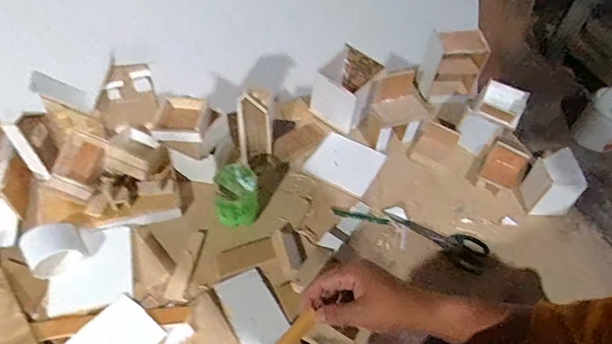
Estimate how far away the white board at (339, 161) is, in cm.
69.1
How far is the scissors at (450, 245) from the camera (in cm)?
62.8
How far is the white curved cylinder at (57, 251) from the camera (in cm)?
53.9
